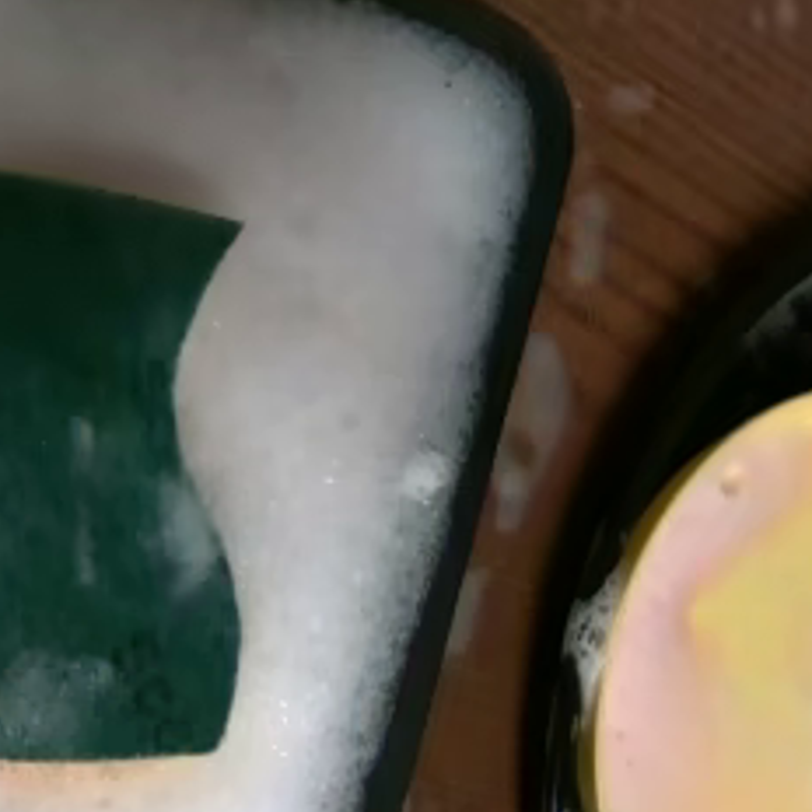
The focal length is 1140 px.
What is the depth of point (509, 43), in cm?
25.7
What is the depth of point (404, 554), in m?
0.255
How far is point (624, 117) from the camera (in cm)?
31.4
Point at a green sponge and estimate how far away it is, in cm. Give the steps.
Pixel: (61, 463)
Endpoints: (52, 183), (52, 757)
Apparent span = 757 - 183 = 574 px
Actual span ≈ 11.2 cm
Distance from the camera = focal length × actual span / apparent span = 1140 × 11.2 / 574 = 22.2 cm
